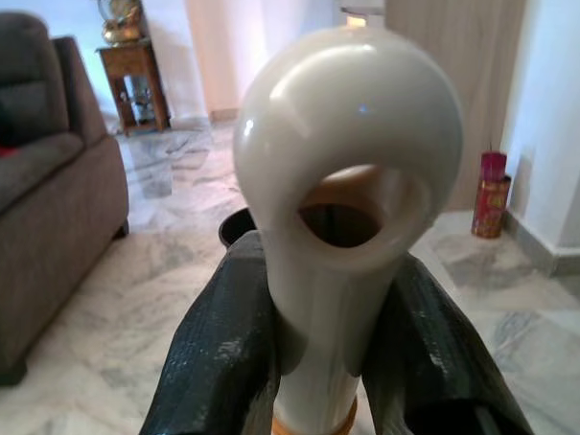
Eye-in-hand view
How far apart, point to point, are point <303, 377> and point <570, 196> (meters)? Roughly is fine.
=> ~1.27 m
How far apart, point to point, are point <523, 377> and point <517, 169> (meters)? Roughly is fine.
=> ~0.71 m
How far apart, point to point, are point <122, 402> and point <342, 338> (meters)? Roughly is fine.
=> ~1.12 m
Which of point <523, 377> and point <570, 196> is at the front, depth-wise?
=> point <523, 377>
